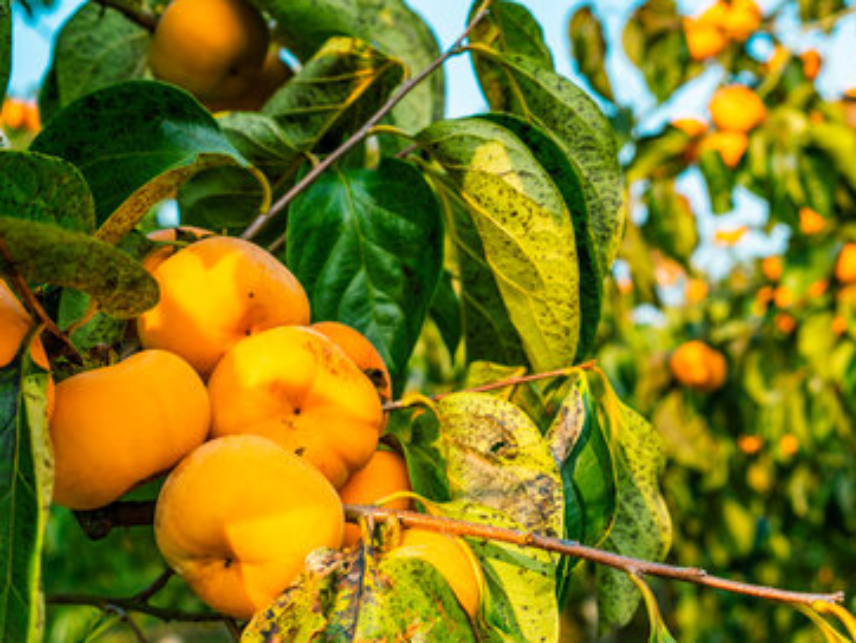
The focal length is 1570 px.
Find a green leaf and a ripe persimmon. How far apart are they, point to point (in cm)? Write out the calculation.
Green leaf: pixel (632, 497), depth: about 72.8 cm
Ripe persimmon: pixel (244, 521), depth: about 56.8 cm
Offset across the image: about 16.3 cm
Depth offset = 72.8 - 56.8 = 16.0 cm
Distance = sqrt(offset across the image^2 + depth offset^2) = sqrt(16.3^2 + 16.0^2) = 22.8 cm
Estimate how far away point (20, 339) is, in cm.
55.8
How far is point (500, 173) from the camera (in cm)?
68.1
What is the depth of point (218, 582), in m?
0.586
